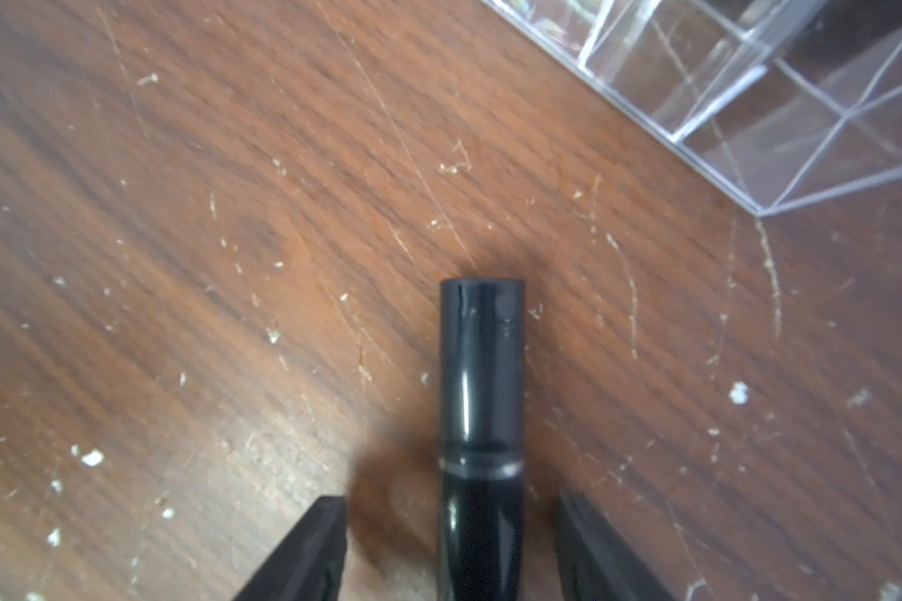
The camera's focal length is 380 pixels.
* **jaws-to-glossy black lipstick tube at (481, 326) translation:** 1cm right, 4cm up and 1cm forward
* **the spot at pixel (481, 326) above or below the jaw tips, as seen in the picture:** above
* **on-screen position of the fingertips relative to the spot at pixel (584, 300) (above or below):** below
